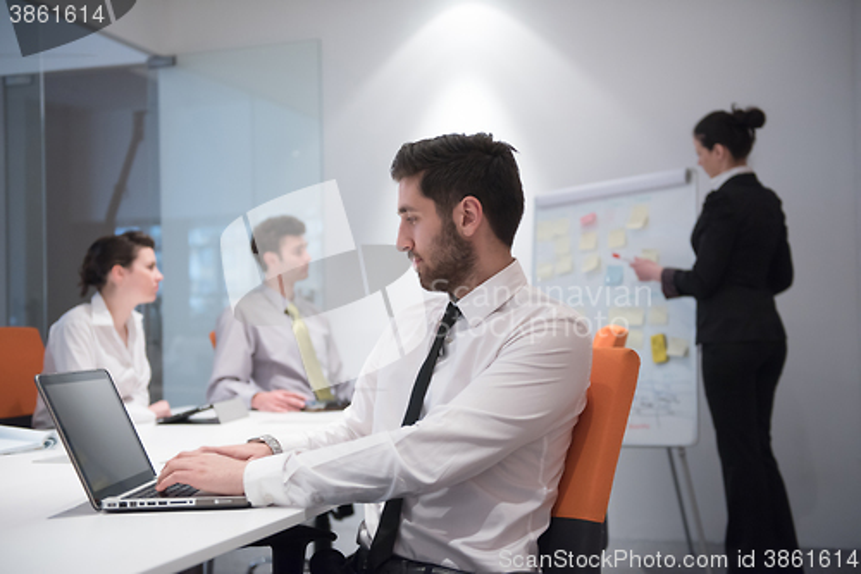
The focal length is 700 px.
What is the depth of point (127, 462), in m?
1.175
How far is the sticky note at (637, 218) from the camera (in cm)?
301.2
